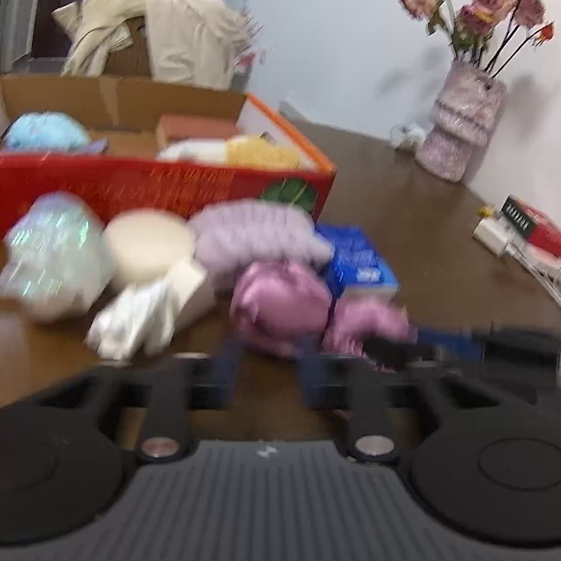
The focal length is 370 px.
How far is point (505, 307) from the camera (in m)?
0.34
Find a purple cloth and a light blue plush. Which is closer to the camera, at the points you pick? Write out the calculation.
Purple cloth: at (280, 302), depth ≈ 17.7 cm
Light blue plush: at (37, 131), depth ≈ 27.9 cm
Compare the depths: 17.7 < 27.9
Closer to the camera: purple cloth
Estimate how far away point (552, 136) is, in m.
0.51
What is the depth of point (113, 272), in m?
0.19
